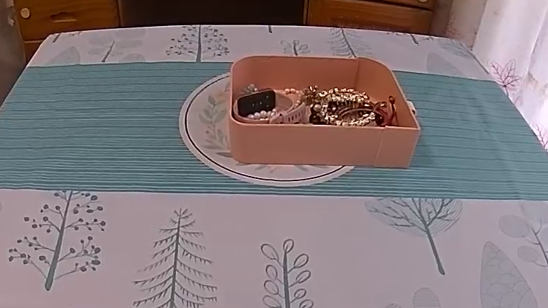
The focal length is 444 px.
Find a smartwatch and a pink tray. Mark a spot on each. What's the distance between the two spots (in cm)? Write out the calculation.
Smartwatch: pixel (260, 99), depth ≈ 45.9 cm
Pink tray: pixel (327, 152), depth ≈ 40.6 cm
Difference across the image ≈ 8.4 cm
Depth difference = 45.9 − 40.6 = 5.3 cm
Straight-line distance = √(difference across the image² + depth difference²) = √(8.4² + 5.3²) = 9.9 cm
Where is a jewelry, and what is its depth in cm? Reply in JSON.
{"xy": [334, 105], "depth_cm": 45.1}
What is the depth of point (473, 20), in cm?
78.6
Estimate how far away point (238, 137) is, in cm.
39.9
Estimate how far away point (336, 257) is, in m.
0.343
